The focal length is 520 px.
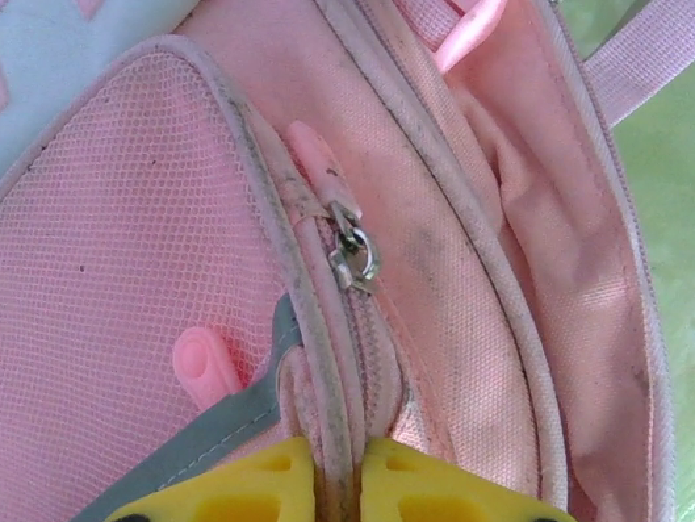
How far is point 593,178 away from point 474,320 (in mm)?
47

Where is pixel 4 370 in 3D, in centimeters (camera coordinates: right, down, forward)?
(-9.7, 3.1, 14.1)

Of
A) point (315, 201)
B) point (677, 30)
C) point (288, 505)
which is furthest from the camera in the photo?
point (677, 30)

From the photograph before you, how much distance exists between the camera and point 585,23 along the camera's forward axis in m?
0.190

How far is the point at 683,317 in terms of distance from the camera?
175 mm

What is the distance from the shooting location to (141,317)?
0.122 meters

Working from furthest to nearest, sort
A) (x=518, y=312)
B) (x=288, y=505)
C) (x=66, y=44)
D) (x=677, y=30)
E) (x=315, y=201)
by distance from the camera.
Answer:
1. (x=677, y=30)
2. (x=66, y=44)
3. (x=518, y=312)
4. (x=315, y=201)
5. (x=288, y=505)

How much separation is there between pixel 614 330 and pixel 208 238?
0.325ft

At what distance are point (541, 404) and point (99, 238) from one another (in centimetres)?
11.4

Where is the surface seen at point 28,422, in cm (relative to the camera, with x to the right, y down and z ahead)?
(-8.8, 4.4, 13.7)

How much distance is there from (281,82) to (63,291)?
0.257ft

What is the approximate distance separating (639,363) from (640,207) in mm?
77

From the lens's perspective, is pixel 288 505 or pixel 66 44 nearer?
pixel 288 505

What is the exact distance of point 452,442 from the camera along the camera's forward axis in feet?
0.363

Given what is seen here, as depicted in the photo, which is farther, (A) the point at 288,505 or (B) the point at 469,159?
(B) the point at 469,159

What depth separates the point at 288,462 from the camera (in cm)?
7.9

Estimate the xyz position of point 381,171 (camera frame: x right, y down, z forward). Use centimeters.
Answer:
(0.8, -2.0, 11.8)

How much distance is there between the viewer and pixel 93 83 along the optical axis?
12.9 centimetres

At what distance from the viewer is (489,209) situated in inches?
5.27

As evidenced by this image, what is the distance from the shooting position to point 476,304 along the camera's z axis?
0.117 m

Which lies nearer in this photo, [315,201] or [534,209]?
[315,201]

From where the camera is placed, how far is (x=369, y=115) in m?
0.120

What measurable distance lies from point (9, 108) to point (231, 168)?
0.094 metres
